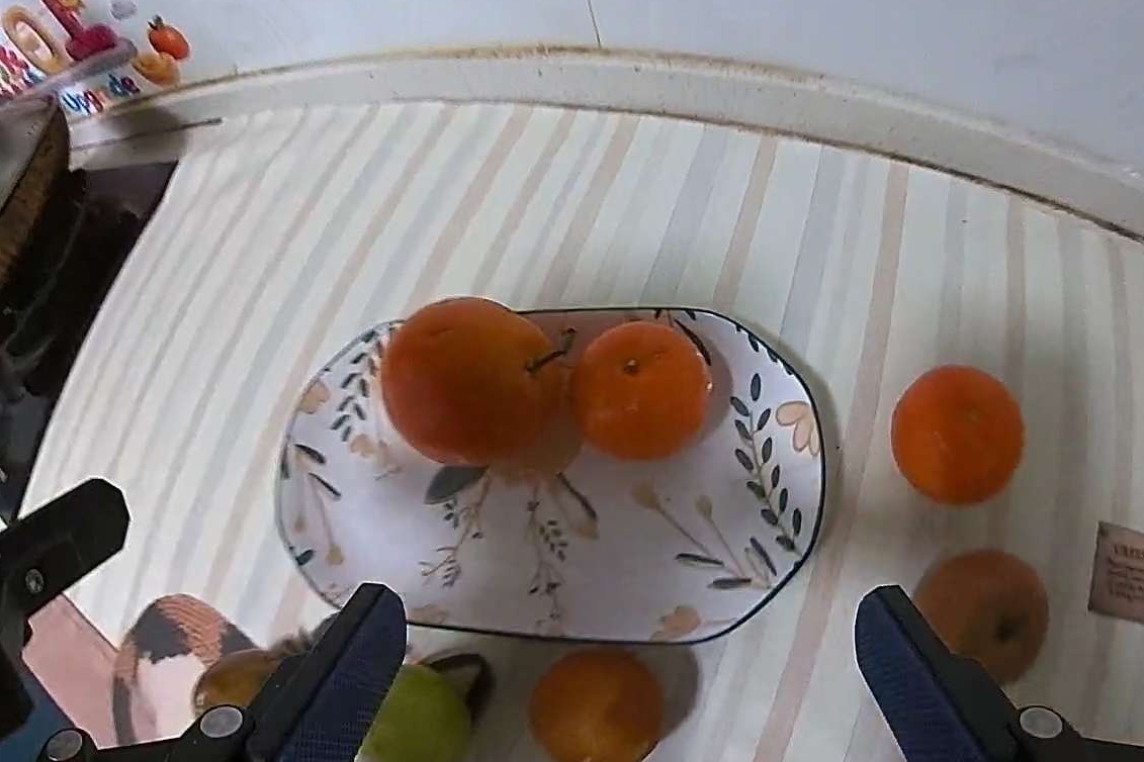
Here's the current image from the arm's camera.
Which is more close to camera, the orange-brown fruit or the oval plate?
orange-brown fruit
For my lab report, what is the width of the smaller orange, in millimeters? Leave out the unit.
60
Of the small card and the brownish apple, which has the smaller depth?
brownish apple
